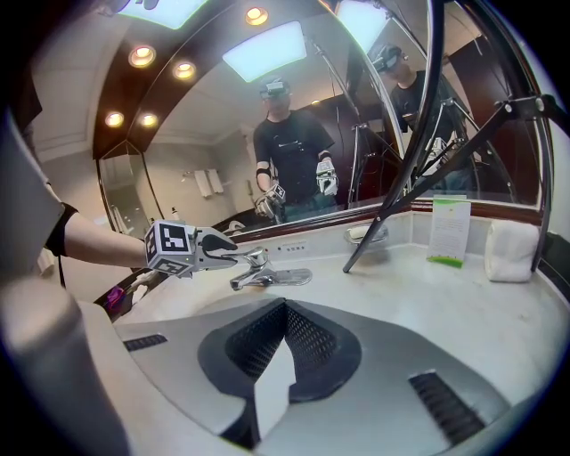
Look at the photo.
Along the viewing direction, how far away is pixel column 247, row 288? Round it. Don't use digits.
Answer: forty centimetres
dist pixel column 185, row 216 to pixel column 403, row 280? Round it. Don't use digits.
Answer: one hundred eighty-two centimetres
please estimate depth for pixel column 185, row 216
Round it. Don't use digits.
Answer: one hundred thirty-four centimetres
Tell me if pixel column 209, row 277 is nearer to the camera than 40 centimetres. Write 1 for yes and 0 for no.
Answer: 0
Is the separation between pixel column 403, row 280 and the camera under 50 centimetres? Write 1 for yes and 0 for no.
Answer: 1
